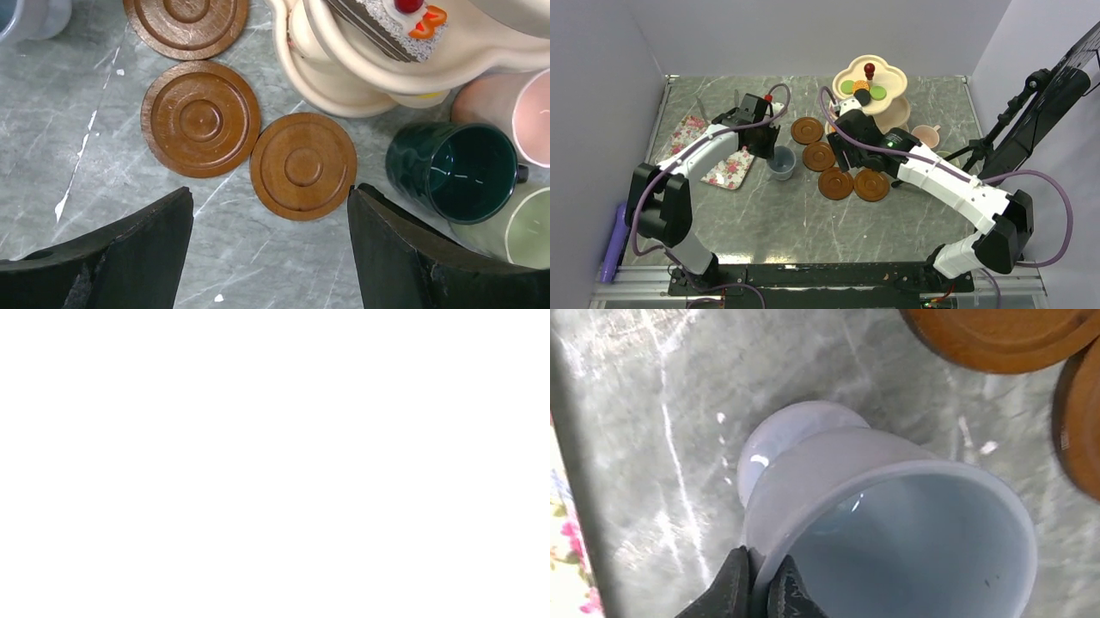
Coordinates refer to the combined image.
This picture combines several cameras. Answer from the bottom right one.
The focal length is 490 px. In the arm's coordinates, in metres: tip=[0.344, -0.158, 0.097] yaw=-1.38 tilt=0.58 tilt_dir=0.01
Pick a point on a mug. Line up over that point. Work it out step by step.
Mug: pixel (889, 541)
Going straight down, the gripper lands at: (757, 497)
Gap right in the picture ≈ 0.049 m
Gap up in the picture ≈ -0.008 m
Picture right, in the arm's axes = (cos(yaw), sin(yaw)) = (cos(-1.38), sin(-1.38)) = (0.190, -0.982)
Picture up, in the arm's axes = (-sin(yaw), cos(yaw)) = (0.982, 0.190)
Move = gap right · picture right + gap up · picture up = 0.049 · (0.190, -0.982) + (-0.008) · (0.982, 0.190) = (0.001, -0.050) m
New position = tip + move = (0.344, -0.158) + (0.001, -0.050) = (0.345, -0.208) m
Distance to move = √(0.001² + (-0.050)²) = 0.050 m
Already lined up (within 0.02 m)? 0.050 ≥ 0.02, so no
